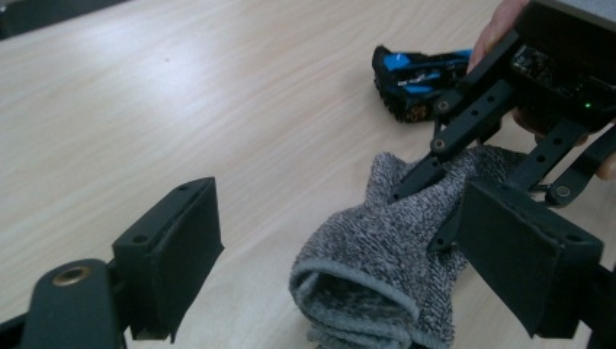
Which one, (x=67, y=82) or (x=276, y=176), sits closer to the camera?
(x=276, y=176)

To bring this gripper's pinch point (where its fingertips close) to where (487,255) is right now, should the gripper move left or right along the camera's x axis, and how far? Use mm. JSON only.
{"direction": "right", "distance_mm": 38}

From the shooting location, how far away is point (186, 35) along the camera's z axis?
1.089 feet

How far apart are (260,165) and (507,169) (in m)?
0.159

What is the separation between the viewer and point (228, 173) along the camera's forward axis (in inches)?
9.09

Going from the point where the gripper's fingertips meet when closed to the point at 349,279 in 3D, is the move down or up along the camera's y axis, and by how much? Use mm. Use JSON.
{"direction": "down", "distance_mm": 41}

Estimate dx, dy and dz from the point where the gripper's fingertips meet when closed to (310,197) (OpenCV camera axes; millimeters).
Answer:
(-8, 8, 110)

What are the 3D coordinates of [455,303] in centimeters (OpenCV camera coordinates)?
(8.7, 7.6, 18.6)

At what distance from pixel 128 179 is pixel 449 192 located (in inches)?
8.26

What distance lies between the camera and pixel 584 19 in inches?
4.92

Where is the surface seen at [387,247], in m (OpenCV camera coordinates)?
(0.036, 0.033, 0.144)

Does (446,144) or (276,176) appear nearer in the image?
(446,144)

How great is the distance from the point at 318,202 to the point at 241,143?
3.13 inches

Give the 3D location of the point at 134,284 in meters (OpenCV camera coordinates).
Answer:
(-0.036, 0.023, 0.065)

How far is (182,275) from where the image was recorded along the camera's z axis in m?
0.075

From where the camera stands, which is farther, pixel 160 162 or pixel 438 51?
pixel 438 51

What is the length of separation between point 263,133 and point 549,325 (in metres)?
0.220

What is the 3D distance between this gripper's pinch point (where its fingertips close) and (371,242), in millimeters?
43

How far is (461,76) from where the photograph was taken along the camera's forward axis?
0.860ft

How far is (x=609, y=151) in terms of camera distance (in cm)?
13.7

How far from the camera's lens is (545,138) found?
0.484ft

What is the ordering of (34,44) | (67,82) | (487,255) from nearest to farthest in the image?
(487,255) → (67,82) → (34,44)

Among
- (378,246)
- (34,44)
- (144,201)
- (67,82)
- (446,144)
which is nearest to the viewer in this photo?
(378,246)

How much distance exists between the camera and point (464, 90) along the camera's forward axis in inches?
6.87

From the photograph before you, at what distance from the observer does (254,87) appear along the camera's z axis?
28.9 cm

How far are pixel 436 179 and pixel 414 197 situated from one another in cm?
1.9

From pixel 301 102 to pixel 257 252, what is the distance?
5.61 inches
